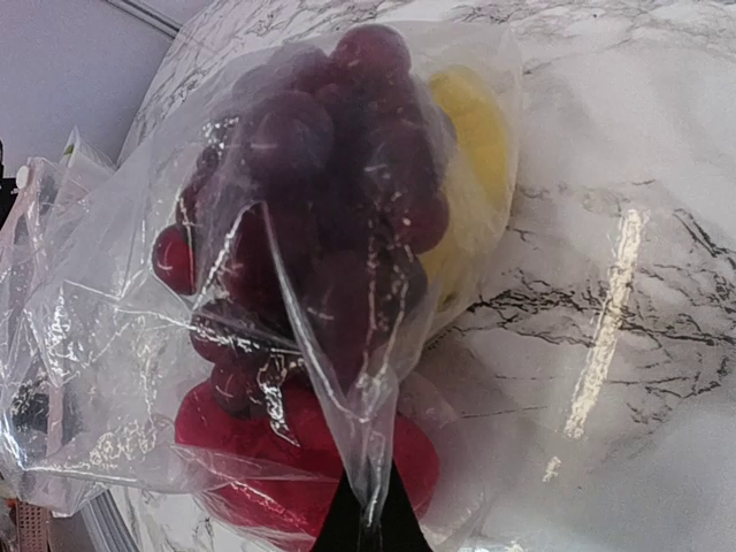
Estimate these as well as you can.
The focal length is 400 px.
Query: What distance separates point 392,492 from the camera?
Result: roughly 3 in
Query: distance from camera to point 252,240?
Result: roughly 3 in
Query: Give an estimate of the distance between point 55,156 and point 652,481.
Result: roughly 36 in
